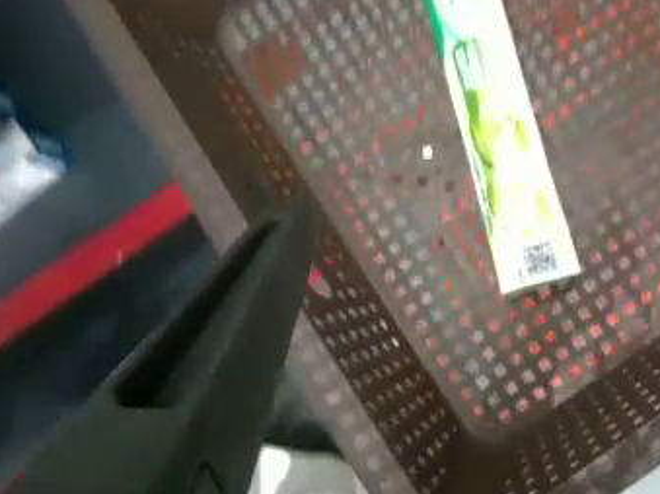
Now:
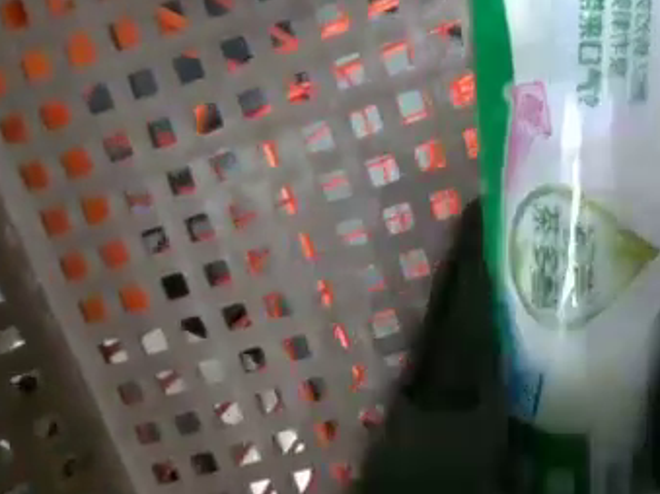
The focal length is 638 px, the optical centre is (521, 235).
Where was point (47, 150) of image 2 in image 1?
[280, 94]
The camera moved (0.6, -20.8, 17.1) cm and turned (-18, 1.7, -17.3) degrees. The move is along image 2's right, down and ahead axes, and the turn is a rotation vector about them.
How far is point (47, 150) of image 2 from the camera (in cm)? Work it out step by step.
Match in image 1: (280, 94)
Lens distortion: small
With the camera's turn undone = (280, 94) rotated by (18, -1.7, 17.3) degrees = (315, -225)
Parallax in y = -225 - 150 = -375 px
Pixels from centre = -225 - 235 = -460 px
Depth = (focal length · move down - pixels from centre · move ahead) / parallax = (638 · (-20.8) - (-460) · 17.1) / (-375) = (-13270.4 - (-7866)) / (-375) = -5404.4 / (-375) = 14.4 cm
